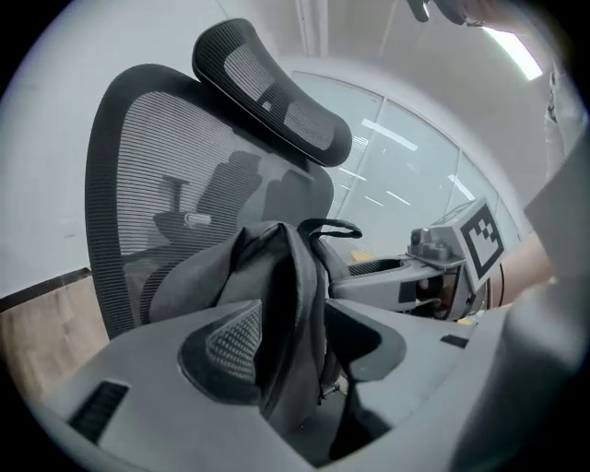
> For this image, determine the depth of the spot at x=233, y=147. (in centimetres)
20.5
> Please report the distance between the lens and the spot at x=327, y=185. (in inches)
15.2
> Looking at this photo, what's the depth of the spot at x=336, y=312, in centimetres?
9.4
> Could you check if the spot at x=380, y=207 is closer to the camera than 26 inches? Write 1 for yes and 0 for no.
0
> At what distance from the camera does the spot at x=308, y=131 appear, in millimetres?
254
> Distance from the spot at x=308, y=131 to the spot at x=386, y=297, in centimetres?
31.6
